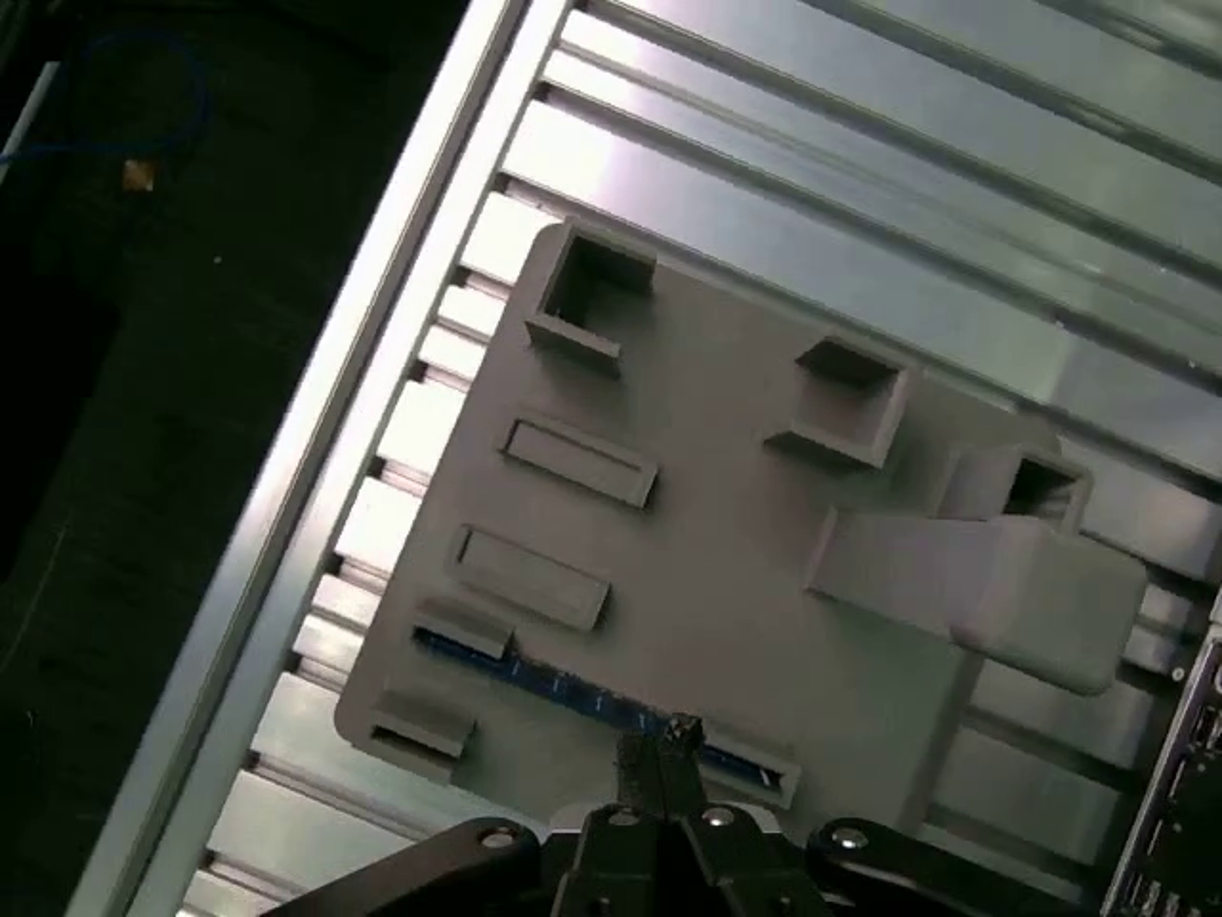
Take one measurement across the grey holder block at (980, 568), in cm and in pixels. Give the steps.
Real span ≈ 2.7 cm
Edges: (953, 641), (1001, 516)
Span in the image = √((1001 - 953)² + (641 - 516)²) = 134 px
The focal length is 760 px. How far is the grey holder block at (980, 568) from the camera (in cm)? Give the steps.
Depth = focal length · real span / span in the image = 760 · 2.7 / 134 = 15.3 cm
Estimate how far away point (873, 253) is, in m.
0.29
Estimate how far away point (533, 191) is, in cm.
29.4
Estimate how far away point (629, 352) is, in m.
0.28
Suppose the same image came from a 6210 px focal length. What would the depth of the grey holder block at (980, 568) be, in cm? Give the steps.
Depth = focal length · real span / span in the image = 6210 · 2.7 / 134 = 125.1 cm
